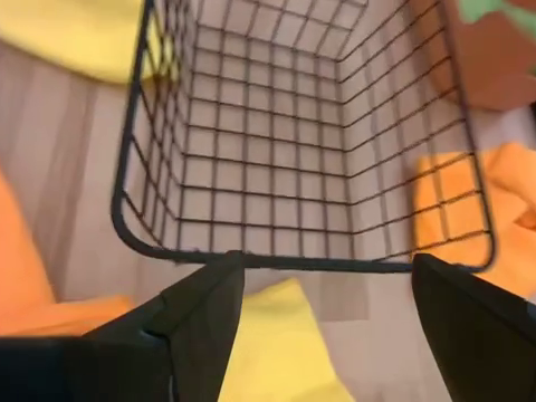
Q: Which horizontal direction should the orange towel at (515, 166) be moved so that it is in the centre of the image, not off to one side? Format: JSON
A: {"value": "left"}
Q: Looking through the camera, how would the orange towel at (515, 166) have to move, left/right, up/down and forward/back, to end up at the yellow towel at (279, 370)? (Unit: centimeters) Positive means left and up and forward. Format: JSON
A: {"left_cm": 22.4, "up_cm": -15.2, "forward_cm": -9.6}
